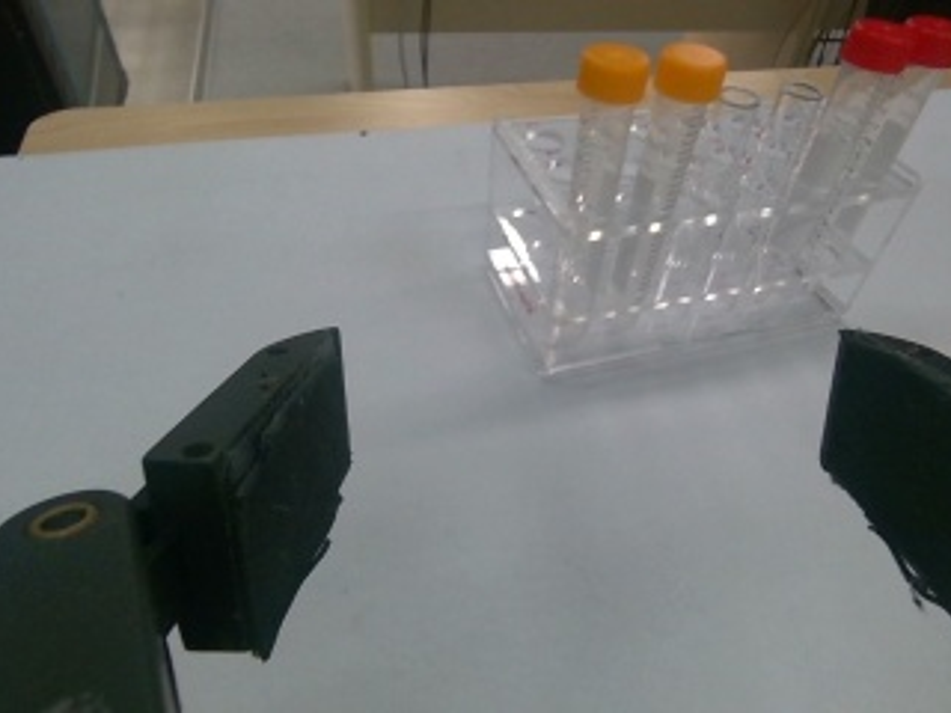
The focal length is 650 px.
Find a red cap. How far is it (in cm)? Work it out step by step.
Pixel: (875, 43)
Opposite edges: (850, 35), (909, 55)
Size in the image = sqrt((909 - 850)^2 + (55 - 35)^2) = 62 px
Real size ≈ 2.0 cm
Distance from the camera = focal length * real size / size in the image = 650 * 2.0 / 62 = 21.0 cm
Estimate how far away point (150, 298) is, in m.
0.275
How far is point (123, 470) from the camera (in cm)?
21.5
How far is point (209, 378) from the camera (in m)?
0.247
